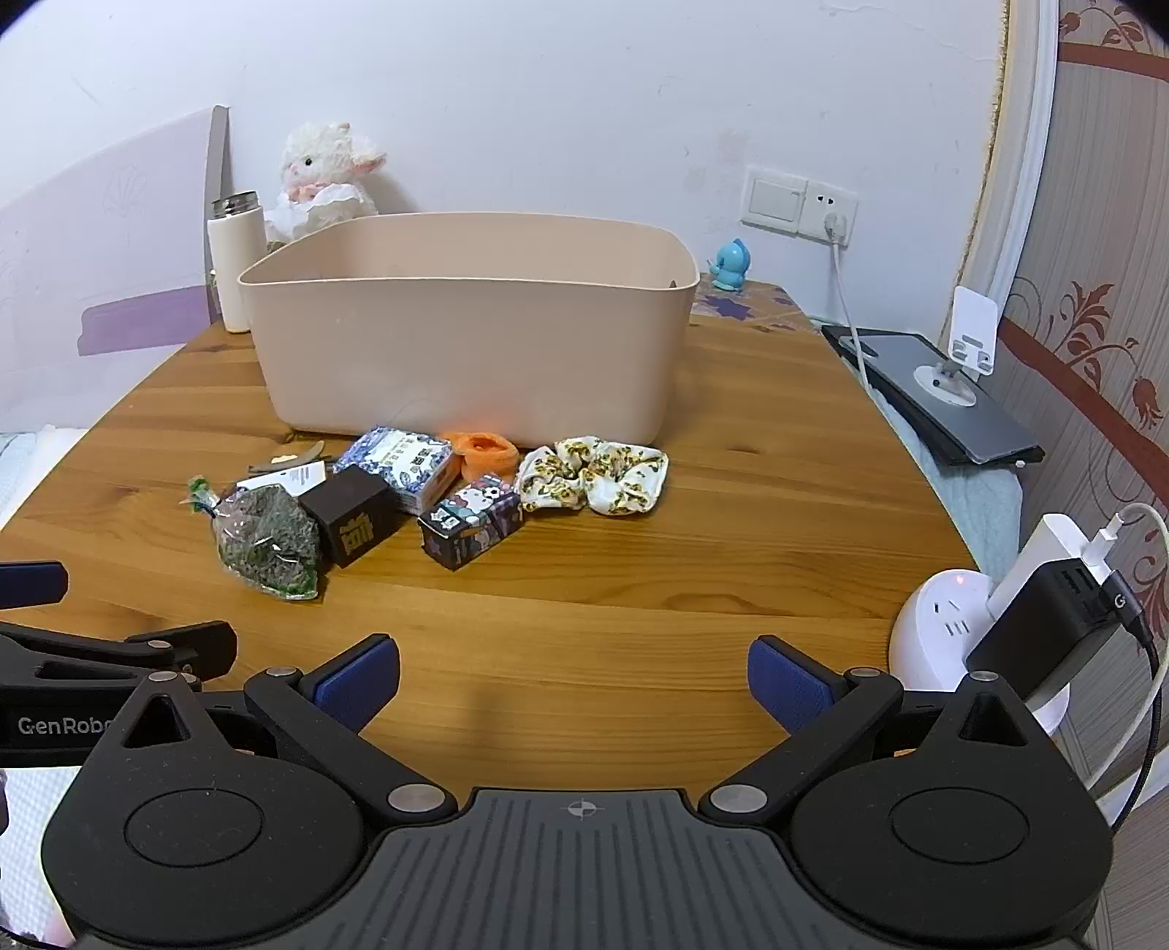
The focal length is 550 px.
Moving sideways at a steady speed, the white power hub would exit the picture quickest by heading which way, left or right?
right
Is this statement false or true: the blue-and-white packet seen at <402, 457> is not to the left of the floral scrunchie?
false
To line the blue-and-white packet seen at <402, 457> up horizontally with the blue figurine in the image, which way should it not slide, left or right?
left
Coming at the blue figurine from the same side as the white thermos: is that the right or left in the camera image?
left
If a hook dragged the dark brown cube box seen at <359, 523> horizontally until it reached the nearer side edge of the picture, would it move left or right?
left
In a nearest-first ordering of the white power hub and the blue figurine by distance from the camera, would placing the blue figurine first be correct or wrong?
wrong
